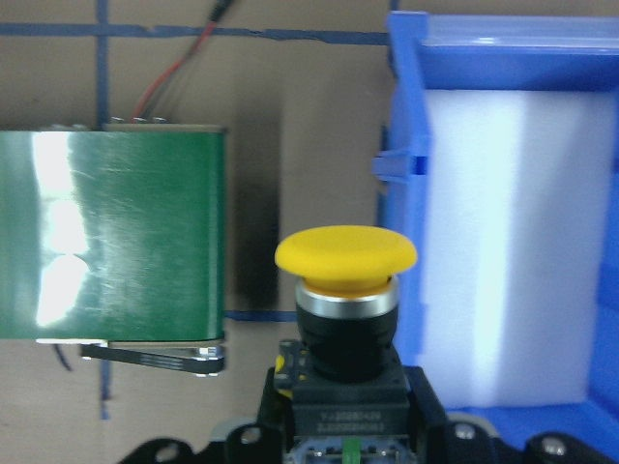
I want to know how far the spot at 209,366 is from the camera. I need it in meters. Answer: Depth: 0.328 meters.
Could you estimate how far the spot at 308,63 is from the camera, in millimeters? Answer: 369 millimeters or so.
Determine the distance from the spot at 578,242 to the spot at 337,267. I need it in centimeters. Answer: I'd say 32.3 centimeters.
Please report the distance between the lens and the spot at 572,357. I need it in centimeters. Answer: The camera is 38.3 centimeters from the spot at 572,357.
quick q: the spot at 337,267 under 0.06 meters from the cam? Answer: no
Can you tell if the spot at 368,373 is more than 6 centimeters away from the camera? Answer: yes
